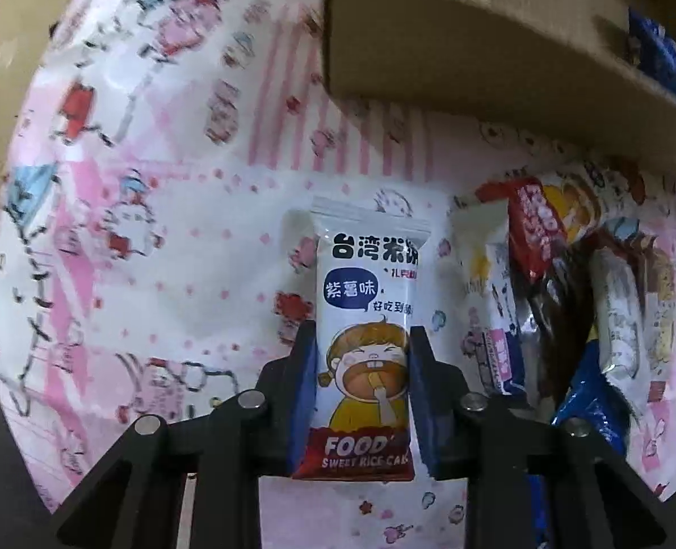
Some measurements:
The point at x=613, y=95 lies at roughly 7.6 centimetres from the camera.
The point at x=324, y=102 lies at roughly 14.7 centimetres from the camera.
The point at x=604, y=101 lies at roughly 8.5 centimetres from the camera.
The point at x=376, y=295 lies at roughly 11.3 centimetres from the camera.
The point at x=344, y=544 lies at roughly 12.5 centimetres from the camera.
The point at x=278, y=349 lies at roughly 13.8 centimetres from the camera.
